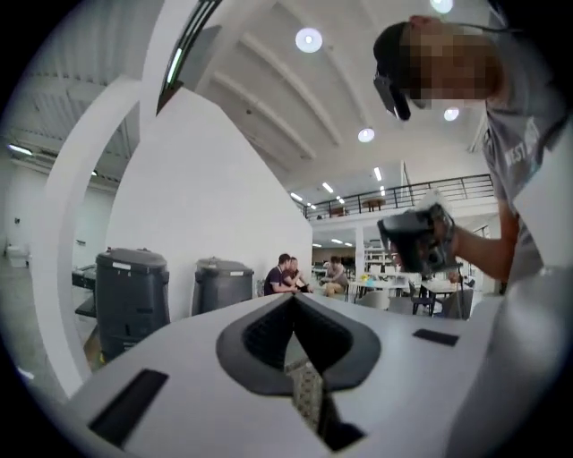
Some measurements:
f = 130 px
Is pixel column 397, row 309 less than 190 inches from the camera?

Yes.

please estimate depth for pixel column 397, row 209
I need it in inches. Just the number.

124.8

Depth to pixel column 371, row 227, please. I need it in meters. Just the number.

3.858

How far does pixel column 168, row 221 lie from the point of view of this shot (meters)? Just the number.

1.269

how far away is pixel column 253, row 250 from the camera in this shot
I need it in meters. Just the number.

2.150

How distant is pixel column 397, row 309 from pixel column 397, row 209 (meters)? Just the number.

2.586

